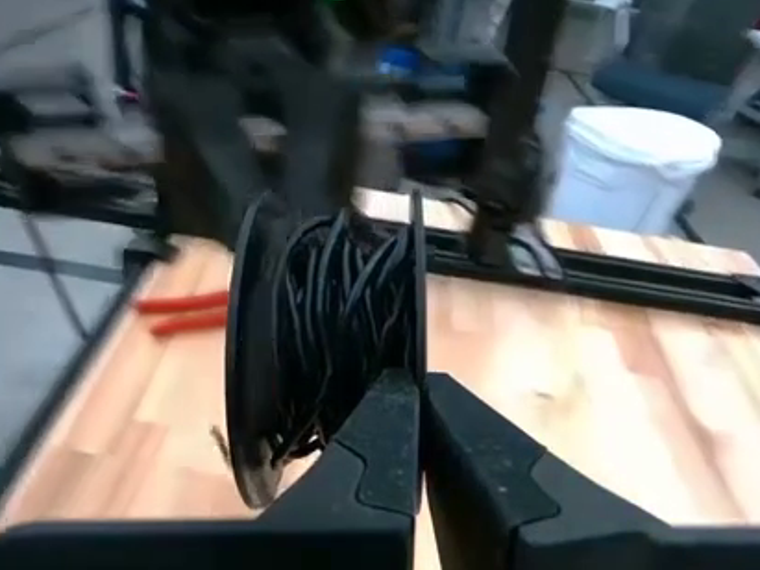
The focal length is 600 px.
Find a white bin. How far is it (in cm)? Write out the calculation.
Pixel: (638, 150)
Endpoints: (562, 157), (696, 179)
Span in pixels = √((696 - 562)² + (179 - 157)²) = 136 px
Real span ≈ 38.1 cm
Depth = focal length × real span / span in pixels = 600 × 38.1 / 136 = 168.1 cm
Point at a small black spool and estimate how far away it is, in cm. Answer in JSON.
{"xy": [330, 282], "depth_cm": 12.3}
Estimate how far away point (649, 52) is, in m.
2.797
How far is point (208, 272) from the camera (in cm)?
62.8
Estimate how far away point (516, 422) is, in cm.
51.8
